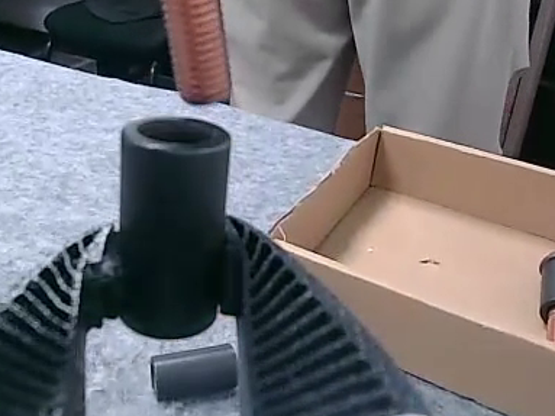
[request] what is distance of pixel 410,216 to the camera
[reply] 39 centimetres
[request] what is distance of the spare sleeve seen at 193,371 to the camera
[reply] 26 centimetres
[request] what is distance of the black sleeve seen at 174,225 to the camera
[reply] 12 centimetres
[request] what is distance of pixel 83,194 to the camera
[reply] 39 centimetres
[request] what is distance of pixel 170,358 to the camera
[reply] 27 centimetres
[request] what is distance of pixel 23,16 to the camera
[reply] 229 centimetres
